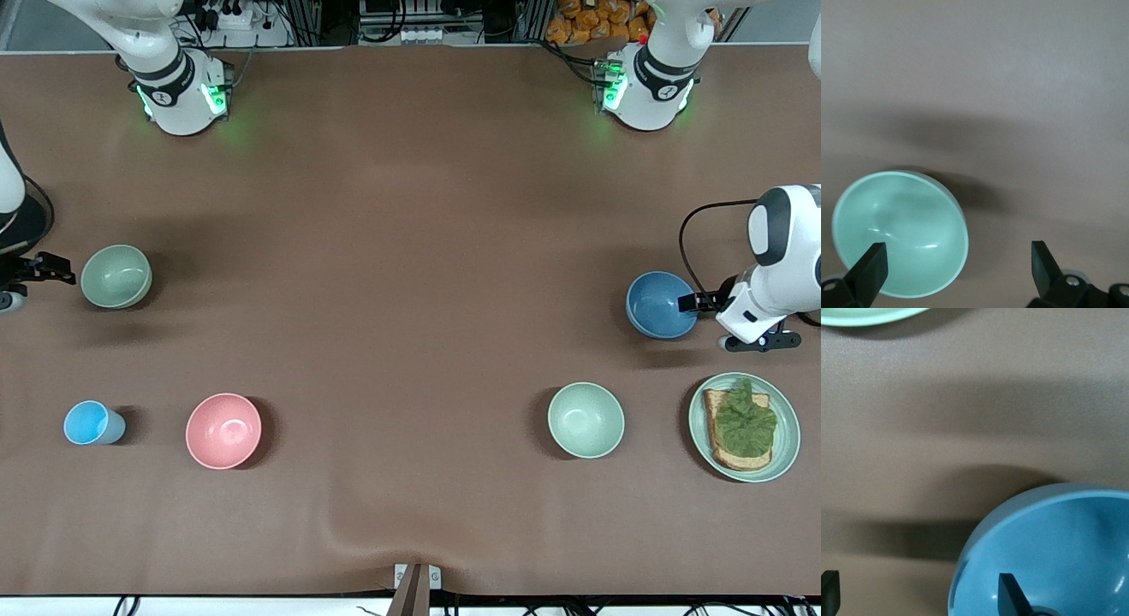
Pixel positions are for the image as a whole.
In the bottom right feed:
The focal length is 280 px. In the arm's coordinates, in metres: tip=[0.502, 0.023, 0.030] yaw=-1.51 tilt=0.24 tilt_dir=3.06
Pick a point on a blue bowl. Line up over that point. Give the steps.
Blue bowl: at (1078, 559)
Where the gripper would land: (924, 552)
Error right in the image ≈ 0.107 m
Error up in the image ≈ -0.002 m
Image right, in the arm's axes = (cos(yaw), sin(yaw)) = (cos(-1.51), sin(-1.51)) = (0.061, -0.998)
Image up, in the arm's axes = (-sin(yaw), cos(yaw)) = (0.998, 0.061)
Move = error right * image right + error up * image up = 0.107 * (0.061, -0.998) + (-0.002) * (0.998, 0.061) = (0.005, -0.107) m
Target = tip + move = (0.502, 0.023) + (0.005, -0.107) = (0.507, -0.084) m
Distance to move = sqrt(0.005^2 + (-0.107)^2) = 0.107 m
Already lined up (within 0.02 m)? 0.107 >= 0.02, so no
